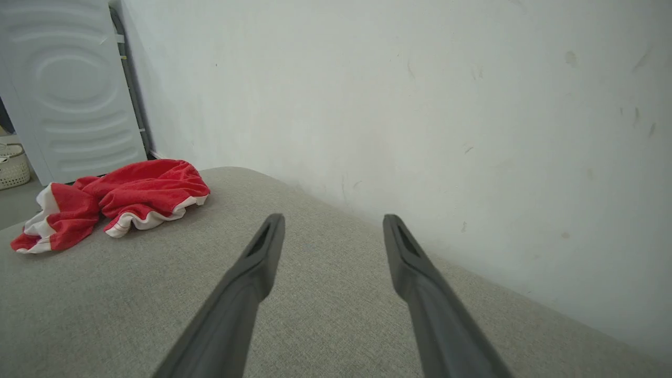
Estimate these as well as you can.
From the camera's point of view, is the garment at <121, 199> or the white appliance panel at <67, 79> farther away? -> The white appliance panel.
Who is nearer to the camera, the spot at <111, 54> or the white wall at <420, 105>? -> The white wall at <420, 105>.
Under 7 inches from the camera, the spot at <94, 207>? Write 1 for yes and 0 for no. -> 0
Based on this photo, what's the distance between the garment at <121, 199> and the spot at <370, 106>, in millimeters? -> 417 millimeters.
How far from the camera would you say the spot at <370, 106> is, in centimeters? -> 48.1 centimeters.
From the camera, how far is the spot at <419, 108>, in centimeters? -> 42.2 centimeters.
